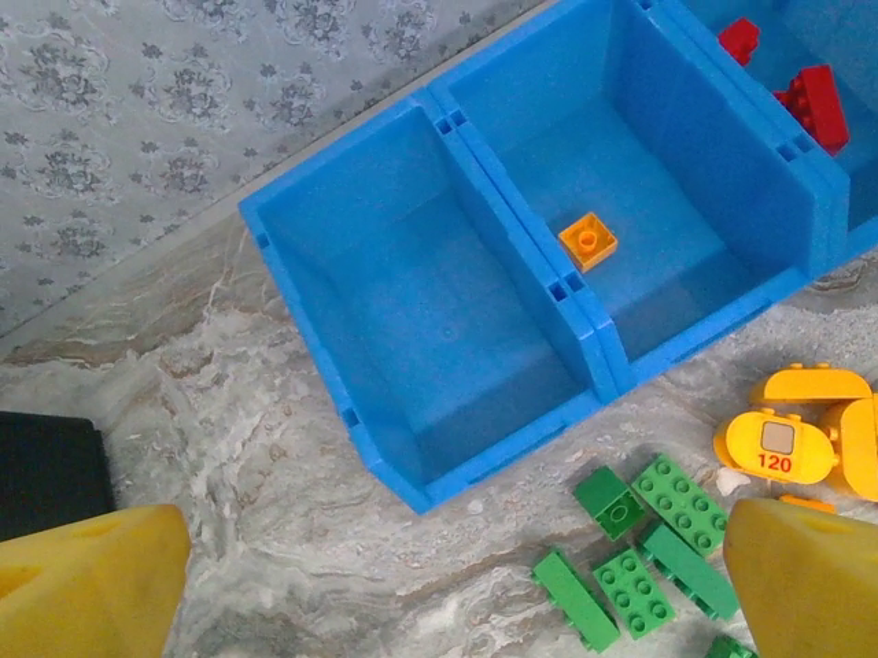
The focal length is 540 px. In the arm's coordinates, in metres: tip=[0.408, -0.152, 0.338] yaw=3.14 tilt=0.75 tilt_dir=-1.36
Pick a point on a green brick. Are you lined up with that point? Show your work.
Green brick: pixel (623, 576)
Where the gripper would land, going straight down: (538, 498)
Offset right in the image ≈ 0.055 m
Offset up in the image ≈ -0.049 m
Image right, in the arm's axes = (cos(yaw), sin(yaw)) = (cos(3.14), sin(3.14)) = (-1.000, 0.002)
Image up, in the arm's axes = (-sin(yaw), cos(yaw)) = (-0.002, -1.000)
Move = offset right · image right + offset up · image up = 0.055 · (-1.000, 0.002) + (-0.049) · (-0.002, -1.000) = (-0.055, 0.049) m
New position = tip + move = (0.408, -0.152) + (-0.055, 0.049) = (0.353, -0.103) m
Distance to move = √((-0.055)² + 0.049²) = 0.074 m
Lined up (within 0.02 m)? 0.074 ≥ 0.02, so no
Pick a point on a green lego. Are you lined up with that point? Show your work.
Green lego: pixel (605, 496)
Where the gripper would land, going straight down: (538, 498)
Offset right in the image ≈ 0.046 m
Offset up in the image ≈ 0.001 m
Image right, in the arm's axes = (cos(yaw), sin(yaw)) = (cos(3.14), sin(3.14)) = (-1.000, 0.002)
Image up, in the arm's axes = (-sin(yaw), cos(yaw)) = (-0.002, -1.000)
Move = offset right · image right + offset up · image up = 0.046 · (-1.000, 0.002) + 0.001 · (-0.002, -1.000) = (-0.046, -0.001) m
New position = tip + move = (0.408, -0.152) + (-0.046, -0.001) = (0.362, -0.153) m
Distance to move = √((-0.046)² + (-0.001)²) = 0.046 m
Lined up (within 0.02 m)? 0.046 ≥ 0.02, so no
